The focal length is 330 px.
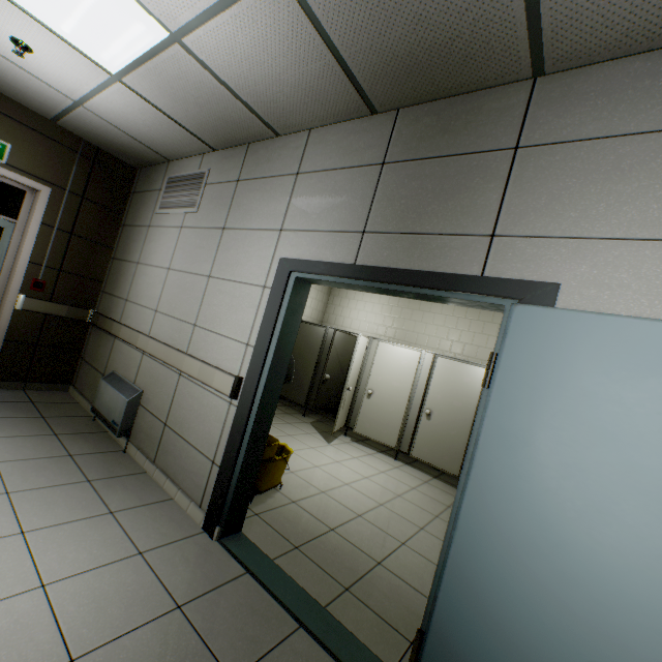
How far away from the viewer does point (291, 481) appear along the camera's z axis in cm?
378

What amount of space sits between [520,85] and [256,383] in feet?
8.10

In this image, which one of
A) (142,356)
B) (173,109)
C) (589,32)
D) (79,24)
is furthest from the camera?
(142,356)

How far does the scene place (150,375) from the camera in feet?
11.4

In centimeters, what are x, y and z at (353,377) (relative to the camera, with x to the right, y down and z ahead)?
(40, 83, 595)

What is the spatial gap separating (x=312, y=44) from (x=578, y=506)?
104 inches

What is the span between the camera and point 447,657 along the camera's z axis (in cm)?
141

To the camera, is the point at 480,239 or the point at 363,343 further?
the point at 363,343

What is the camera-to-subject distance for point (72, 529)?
2191 mm

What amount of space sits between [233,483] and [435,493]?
10.9 ft

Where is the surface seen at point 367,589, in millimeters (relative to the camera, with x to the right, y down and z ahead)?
(267, 1875, 2404)

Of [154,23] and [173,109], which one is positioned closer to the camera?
[154,23]

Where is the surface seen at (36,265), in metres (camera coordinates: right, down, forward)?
(-3.66, -0.82, 4.12)

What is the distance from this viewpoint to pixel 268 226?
9.27 feet

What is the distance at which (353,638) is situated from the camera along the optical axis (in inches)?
75.8

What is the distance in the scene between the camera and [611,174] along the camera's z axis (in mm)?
1491

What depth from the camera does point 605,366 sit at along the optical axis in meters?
1.28

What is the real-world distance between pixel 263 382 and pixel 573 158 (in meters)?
2.27

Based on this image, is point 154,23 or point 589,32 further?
point 154,23

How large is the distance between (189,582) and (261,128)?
3.44 meters

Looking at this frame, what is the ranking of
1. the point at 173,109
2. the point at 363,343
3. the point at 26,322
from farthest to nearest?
the point at 363,343, the point at 26,322, the point at 173,109

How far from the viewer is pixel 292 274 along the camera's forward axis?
255 centimetres

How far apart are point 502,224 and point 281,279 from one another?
154 centimetres
